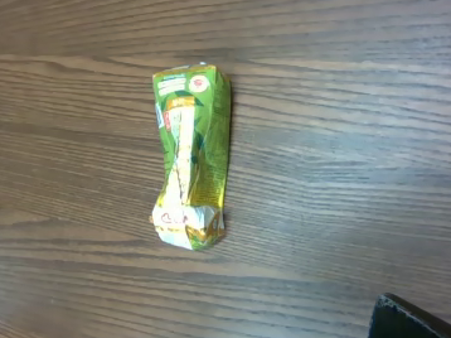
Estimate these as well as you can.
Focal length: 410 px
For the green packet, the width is 0.051 metres.
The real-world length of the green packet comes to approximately 0.138 metres.
